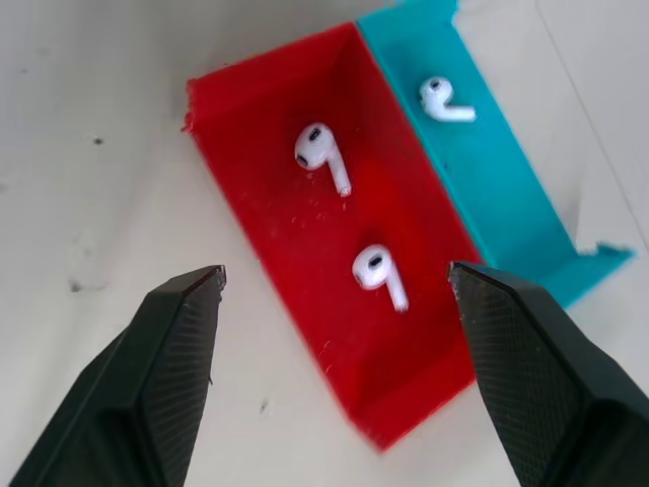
Depth reading at point <279, 255>? A rough figure will do.
201 mm

Depth reading at point <196, 292>? A rough figure will do.
83 mm

Depth reading at point <389, 189>? A rough figure will do.
216 mm

Depth reading at point <294, 276>? A rough figure will do.
201 mm

